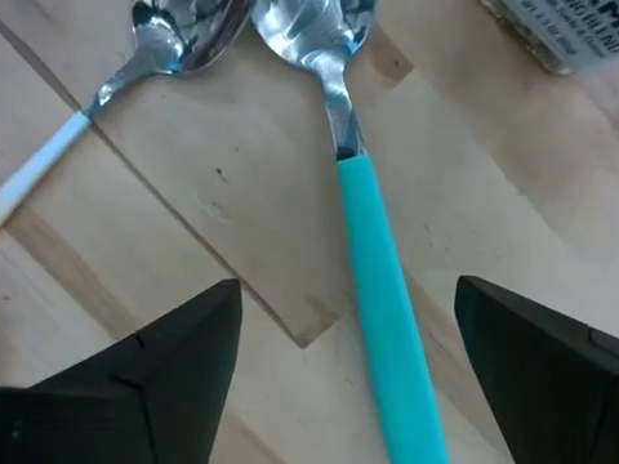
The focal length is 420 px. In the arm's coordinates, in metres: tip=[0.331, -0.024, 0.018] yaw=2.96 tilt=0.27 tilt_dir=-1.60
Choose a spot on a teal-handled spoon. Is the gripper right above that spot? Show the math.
Teal-handled spoon: at (373, 284)
Spot straight below the gripper: (355, 284)
Error right in the image ≈ 0.005 m
Error up in the image ≈ 0.000 m
Image right, in the arm's axes = (cos(yaw), sin(yaw)) = (cos(2.96), sin(2.96)) = (-0.984, 0.181)
Image up, in the arm's axes = (-sin(yaw), cos(yaw)) = (-0.181, -0.984)
Move = error right × image right + error up × image up = 0.005 × (-0.984, 0.181) + 0.000 × (-0.181, -0.984) = (-0.005, 0.001) m
Goal = tip + move = (0.331, -0.024) + (-0.005, 0.001) = (0.326, -0.023) m
Distance to move = √((-0.005)² + 0.001²) = 0.005 m
Lined up (within 0.02 m)? 0.005 < 0.02, so yes
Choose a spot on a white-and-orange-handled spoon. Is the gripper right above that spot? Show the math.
White-and-orange-handled spoon: at (63, 135)
Spot straight below the gripper: (355, 284)
Error right in the image ≈ -0.091 m
Error up in the image ≈ 0.044 m
Image right, in the arm's axes = (cos(yaw), sin(yaw)) = (cos(2.96), sin(2.96)) = (-0.984, 0.181)
Image up, in the arm's axes = (-sin(yaw), cos(yaw)) = (-0.181, -0.984)
Move = error right × image right + error up × image up = -0.091 × (-0.984, 0.181) + 0.044 × (-0.181, -0.984) = (0.082, -0.060) m
Goal = tip + move = (0.331, -0.024) + (0.082, -0.060) = (0.413, -0.084) m
Distance to move = √(0.082² + (-0.060)²) = 0.102 m
Lined up (within 0.02 m)? 0.102 ≥ 0.02, so no
